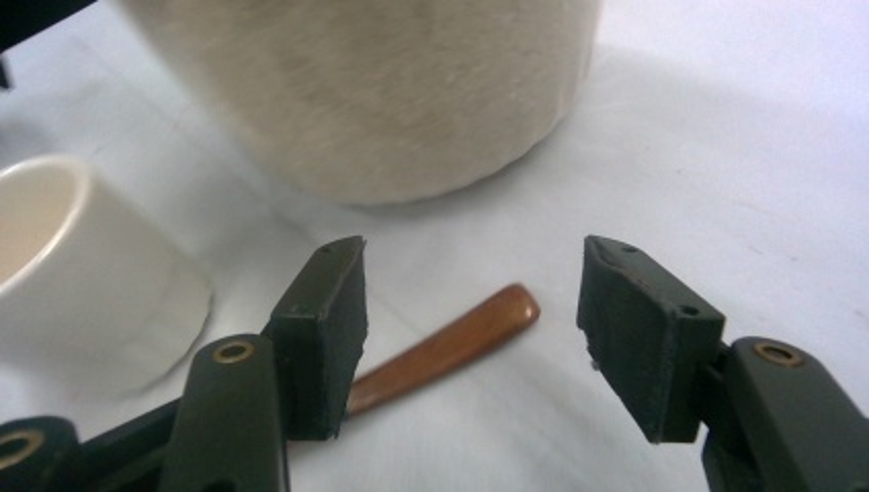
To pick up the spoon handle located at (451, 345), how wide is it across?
~13 mm
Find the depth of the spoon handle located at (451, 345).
~147 mm
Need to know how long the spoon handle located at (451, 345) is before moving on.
~72 mm
